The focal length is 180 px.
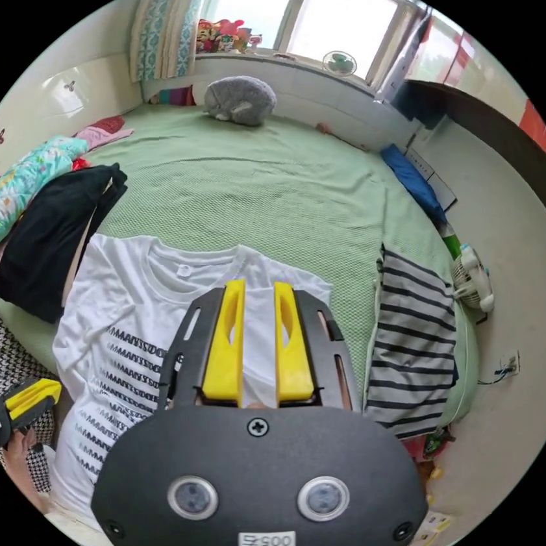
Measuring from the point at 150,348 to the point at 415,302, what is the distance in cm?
43.4

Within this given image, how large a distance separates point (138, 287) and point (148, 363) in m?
0.13

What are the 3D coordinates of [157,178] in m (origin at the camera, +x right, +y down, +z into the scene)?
(-0.308, -0.265, 0.396)

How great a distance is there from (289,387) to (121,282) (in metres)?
0.33

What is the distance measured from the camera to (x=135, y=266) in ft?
0.87

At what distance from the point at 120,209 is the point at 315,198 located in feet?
1.63

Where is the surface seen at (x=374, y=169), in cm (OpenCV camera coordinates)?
(52.4, -54.0, 77.7)

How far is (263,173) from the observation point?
1.621 feet

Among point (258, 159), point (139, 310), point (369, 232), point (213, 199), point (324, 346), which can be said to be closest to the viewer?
point (324, 346)

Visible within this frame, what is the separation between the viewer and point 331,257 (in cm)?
36.0

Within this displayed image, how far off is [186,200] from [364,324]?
45.5 centimetres

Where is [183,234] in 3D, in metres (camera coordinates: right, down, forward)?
(-0.176, -0.078, 0.328)

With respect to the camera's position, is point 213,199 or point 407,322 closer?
point 407,322

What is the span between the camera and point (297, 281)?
306mm

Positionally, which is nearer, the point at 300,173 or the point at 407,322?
the point at 407,322

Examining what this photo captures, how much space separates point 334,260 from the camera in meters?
0.36

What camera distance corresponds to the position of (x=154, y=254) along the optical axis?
0.937ft

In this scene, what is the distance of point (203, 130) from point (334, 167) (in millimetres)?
587

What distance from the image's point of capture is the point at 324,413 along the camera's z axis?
0.146 ft

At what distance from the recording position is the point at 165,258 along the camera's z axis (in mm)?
287

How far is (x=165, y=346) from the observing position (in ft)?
0.73

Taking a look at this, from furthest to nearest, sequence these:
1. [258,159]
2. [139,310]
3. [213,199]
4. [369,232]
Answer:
1. [258,159]
2. [369,232]
3. [213,199]
4. [139,310]

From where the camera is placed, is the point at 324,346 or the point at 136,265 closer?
the point at 324,346
